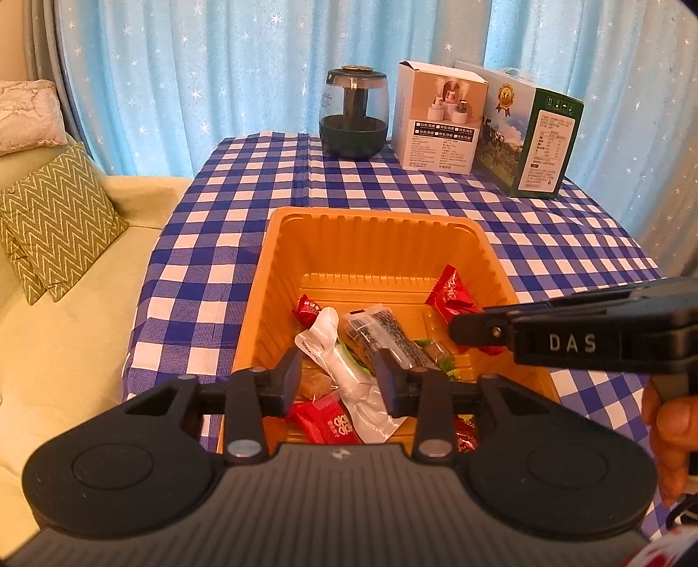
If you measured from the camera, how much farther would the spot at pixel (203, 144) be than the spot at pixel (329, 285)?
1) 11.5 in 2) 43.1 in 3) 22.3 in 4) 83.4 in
3
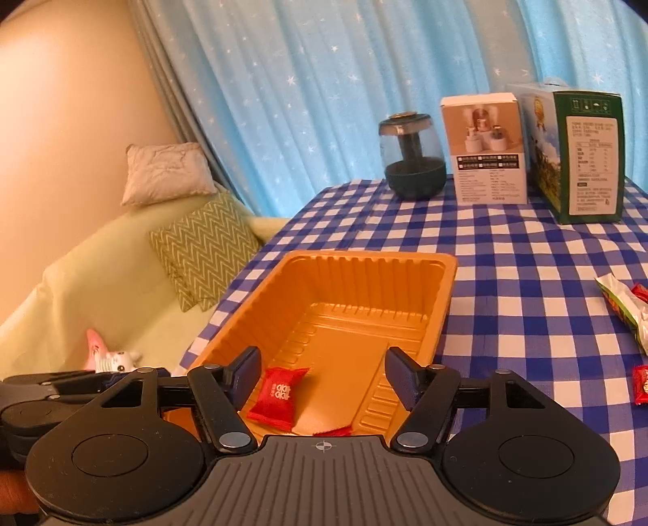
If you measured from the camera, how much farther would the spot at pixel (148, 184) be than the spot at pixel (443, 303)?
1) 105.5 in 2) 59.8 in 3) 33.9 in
3
